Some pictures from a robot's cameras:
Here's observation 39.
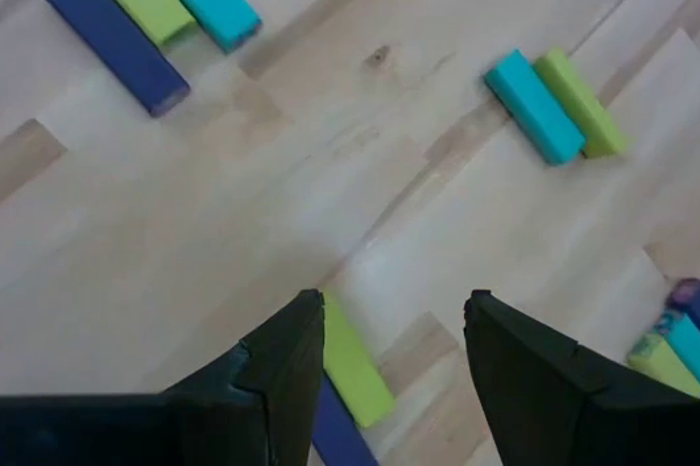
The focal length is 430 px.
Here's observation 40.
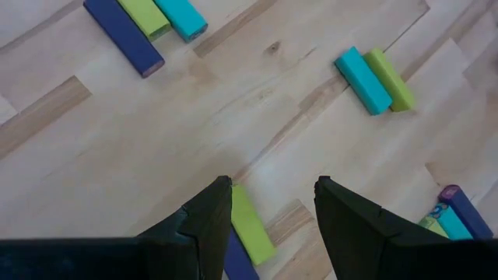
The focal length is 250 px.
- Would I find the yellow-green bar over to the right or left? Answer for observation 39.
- left
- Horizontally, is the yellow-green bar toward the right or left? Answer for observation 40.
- left
